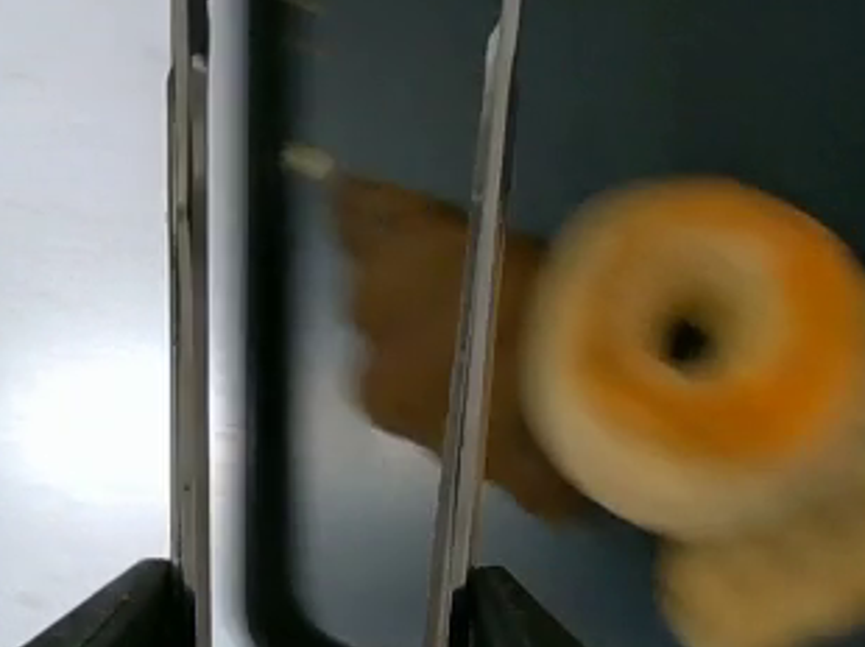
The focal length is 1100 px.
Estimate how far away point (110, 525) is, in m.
0.38
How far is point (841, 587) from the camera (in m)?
0.28
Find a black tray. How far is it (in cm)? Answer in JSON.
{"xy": [844, 40], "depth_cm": 31.9}
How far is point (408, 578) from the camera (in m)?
0.36
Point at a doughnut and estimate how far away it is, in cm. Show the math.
Location: (701, 324)
Edges: (535, 297), (856, 417)
Size in pixels = √((856 − 535)² + (417 − 297)²) = 343 px
Real size ≈ 8.7 cm
Distance = focal length × real size ÷ size in pixels = 1100 × 8.7 ÷ 343 = 27.9 cm
